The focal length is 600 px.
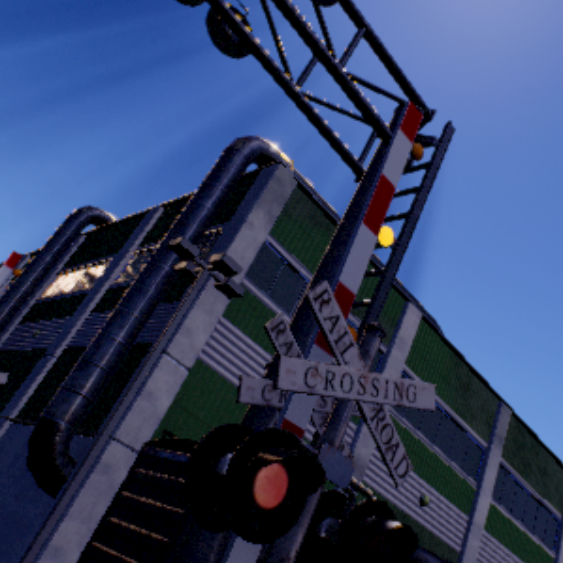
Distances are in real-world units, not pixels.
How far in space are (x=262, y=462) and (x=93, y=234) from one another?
97.1ft

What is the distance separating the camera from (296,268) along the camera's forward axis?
2055 cm

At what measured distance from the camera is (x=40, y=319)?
92.5ft

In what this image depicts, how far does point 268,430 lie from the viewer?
4.37 meters

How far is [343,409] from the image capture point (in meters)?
5.10

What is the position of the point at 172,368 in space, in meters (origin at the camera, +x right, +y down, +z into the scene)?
(-2.89, 2.34, 17.09)

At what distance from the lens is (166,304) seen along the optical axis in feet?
64.2

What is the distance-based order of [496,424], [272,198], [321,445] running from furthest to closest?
1. [496,424]
2. [272,198]
3. [321,445]

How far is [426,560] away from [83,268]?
1929 centimetres

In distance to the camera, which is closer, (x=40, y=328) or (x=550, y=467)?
(x=40, y=328)

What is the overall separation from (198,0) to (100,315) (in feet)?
57.1

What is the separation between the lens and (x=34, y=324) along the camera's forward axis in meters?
28.2

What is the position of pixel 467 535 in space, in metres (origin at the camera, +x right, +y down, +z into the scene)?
(7.85, 10.55, 24.95)

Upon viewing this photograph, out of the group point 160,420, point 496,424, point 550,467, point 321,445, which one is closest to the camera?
point 321,445

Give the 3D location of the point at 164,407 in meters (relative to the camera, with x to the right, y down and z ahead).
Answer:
(-3.03, 3.36, 16.84)

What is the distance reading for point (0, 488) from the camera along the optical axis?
19072 millimetres

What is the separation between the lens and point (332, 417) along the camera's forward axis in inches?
201

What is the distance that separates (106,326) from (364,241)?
13122 mm

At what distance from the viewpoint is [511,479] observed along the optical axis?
2806 centimetres

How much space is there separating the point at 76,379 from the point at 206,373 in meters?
3.46

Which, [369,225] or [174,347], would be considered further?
[174,347]

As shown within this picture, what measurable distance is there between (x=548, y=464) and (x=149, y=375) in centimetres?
2303

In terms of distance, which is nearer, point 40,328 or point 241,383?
point 241,383
